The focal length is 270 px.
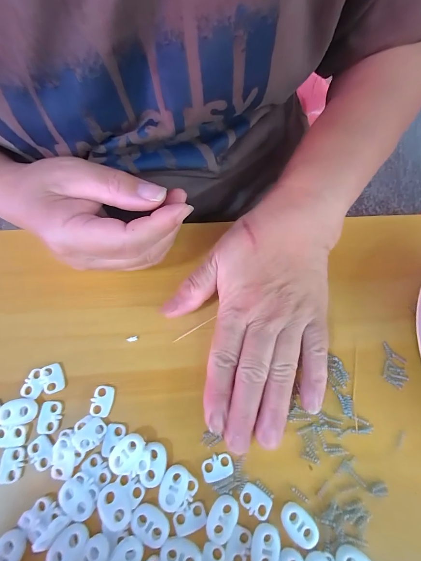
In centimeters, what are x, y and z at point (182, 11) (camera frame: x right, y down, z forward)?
(-1.5, -14.5, 14.5)

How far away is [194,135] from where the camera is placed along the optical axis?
22.0 centimetres

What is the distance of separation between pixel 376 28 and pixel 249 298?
0.212 metres

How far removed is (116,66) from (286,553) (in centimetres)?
29.2

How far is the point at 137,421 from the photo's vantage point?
17.2cm

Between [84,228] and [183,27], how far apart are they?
0.124m

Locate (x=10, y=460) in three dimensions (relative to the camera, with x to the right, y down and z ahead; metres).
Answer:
(-0.118, 0.107, 0.159)

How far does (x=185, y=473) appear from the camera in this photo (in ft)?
0.520

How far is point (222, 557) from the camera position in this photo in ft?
0.477

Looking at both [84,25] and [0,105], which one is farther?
[0,105]

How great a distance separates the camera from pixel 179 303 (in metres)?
0.183

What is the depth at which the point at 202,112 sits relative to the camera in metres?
0.181

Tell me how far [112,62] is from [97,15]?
20 mm

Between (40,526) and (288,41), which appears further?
(288,41)

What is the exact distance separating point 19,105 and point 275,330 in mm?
211

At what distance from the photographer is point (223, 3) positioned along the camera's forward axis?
140 mm

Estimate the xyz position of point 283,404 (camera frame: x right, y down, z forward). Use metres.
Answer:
(0.044, 0.076, 0.163)

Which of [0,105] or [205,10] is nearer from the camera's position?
[205,10]

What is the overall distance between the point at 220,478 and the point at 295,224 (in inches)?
6.36

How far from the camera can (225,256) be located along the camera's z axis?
0.181 meters

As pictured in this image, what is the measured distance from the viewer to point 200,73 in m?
0.161
